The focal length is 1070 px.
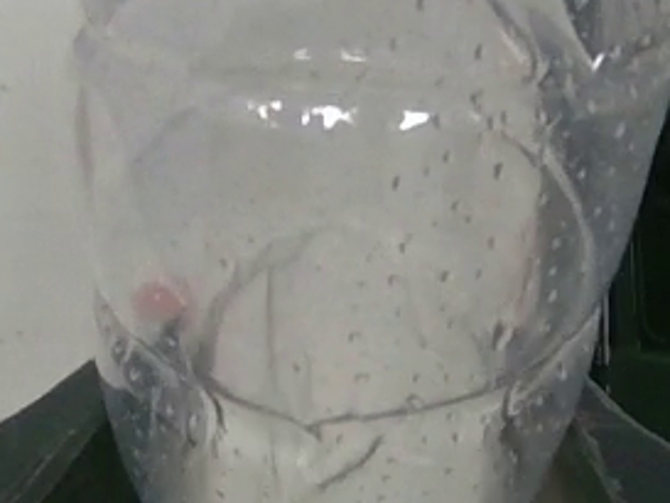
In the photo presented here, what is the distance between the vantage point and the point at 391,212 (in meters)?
0.10

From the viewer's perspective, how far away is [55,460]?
9.6cm

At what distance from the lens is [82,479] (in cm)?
9.6

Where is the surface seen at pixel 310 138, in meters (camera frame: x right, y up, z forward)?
(-0.002, 0.010, 0.094)

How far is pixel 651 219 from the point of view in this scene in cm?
51.8

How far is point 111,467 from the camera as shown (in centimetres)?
10.6

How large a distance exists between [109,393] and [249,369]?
0.76 inches

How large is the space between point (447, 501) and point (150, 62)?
0.05 m

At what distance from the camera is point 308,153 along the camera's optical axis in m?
0.10

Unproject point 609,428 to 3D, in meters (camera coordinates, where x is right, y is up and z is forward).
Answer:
(0.027, -0.017, 0.104)

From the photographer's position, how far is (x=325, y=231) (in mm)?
97

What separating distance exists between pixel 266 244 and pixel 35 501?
3.0 cm

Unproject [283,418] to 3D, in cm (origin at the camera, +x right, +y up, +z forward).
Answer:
(-0.5, -1.6, 10.3)

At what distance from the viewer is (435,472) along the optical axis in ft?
0.35

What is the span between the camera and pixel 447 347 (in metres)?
0.10
